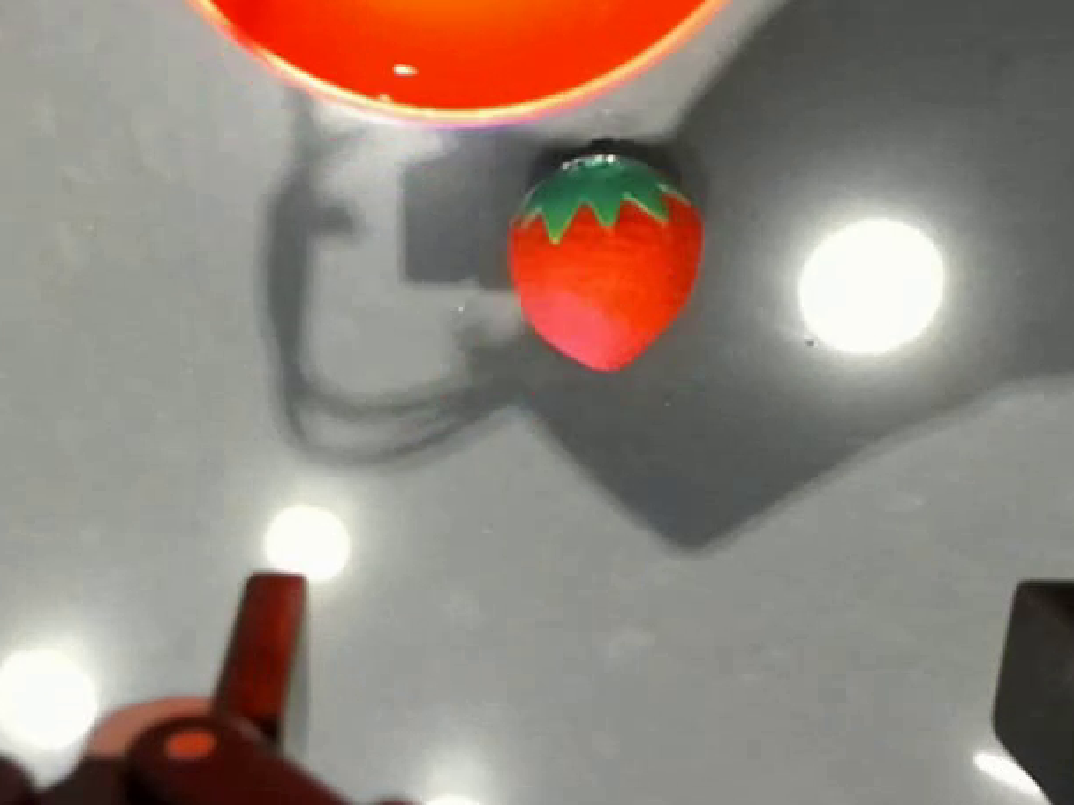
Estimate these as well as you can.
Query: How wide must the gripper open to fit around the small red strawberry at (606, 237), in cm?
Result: ~4.6 centimeters
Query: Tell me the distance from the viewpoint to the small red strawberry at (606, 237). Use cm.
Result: ~29.2 centimeters
